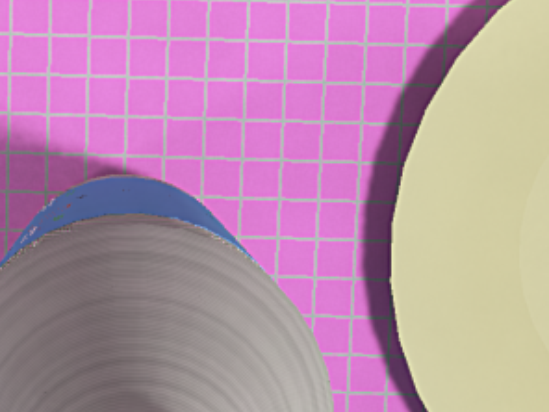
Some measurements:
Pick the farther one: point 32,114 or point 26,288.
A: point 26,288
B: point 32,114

B

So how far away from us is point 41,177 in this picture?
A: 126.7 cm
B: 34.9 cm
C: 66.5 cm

B

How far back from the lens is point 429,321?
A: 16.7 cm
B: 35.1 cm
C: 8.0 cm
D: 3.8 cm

B

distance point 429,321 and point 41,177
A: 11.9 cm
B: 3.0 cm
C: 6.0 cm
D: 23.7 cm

A

